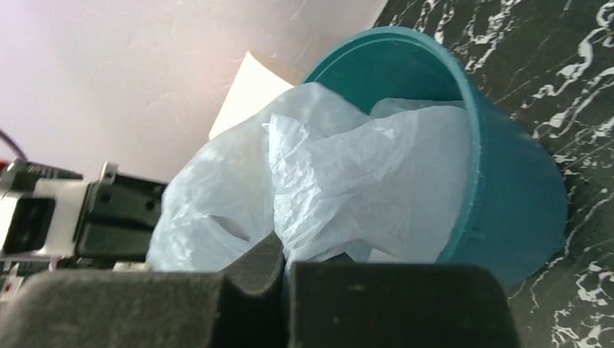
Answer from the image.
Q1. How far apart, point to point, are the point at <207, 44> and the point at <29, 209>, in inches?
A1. Approximately 19.9 in.

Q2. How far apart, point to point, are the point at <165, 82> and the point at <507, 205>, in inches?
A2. Approximately 25.3 in.

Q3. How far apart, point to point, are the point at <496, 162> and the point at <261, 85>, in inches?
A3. Approximately 14.9 in.

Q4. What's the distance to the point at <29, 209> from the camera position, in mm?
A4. 244 mm, roughly.

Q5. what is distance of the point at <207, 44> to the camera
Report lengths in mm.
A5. Around 670 mm.

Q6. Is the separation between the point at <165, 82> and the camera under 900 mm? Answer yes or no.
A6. Yes

